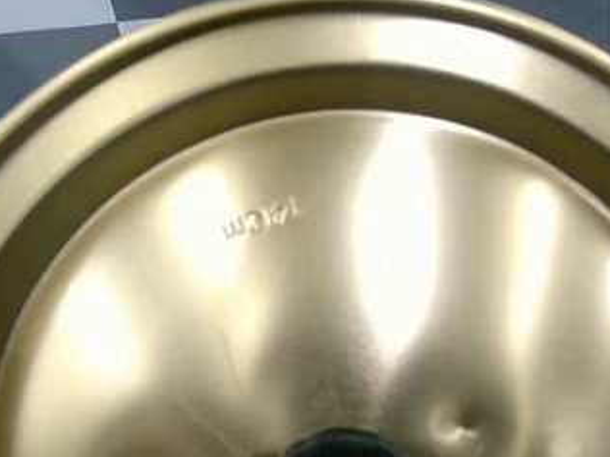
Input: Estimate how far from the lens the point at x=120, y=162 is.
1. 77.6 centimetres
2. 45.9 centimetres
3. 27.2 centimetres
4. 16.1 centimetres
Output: 4
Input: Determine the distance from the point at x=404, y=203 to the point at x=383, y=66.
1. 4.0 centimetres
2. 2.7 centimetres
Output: 2
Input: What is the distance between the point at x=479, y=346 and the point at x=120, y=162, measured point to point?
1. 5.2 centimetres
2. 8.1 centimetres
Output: 2
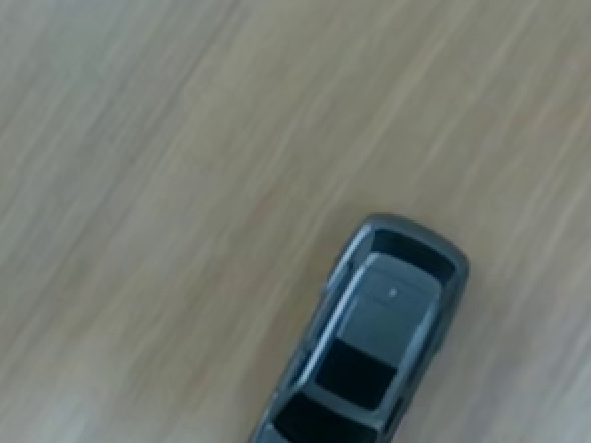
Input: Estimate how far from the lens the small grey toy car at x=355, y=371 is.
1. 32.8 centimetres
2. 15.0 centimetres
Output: 2
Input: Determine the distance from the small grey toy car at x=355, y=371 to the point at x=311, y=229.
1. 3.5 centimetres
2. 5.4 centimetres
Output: 1
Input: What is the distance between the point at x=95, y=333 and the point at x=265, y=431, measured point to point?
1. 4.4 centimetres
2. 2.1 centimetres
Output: 1
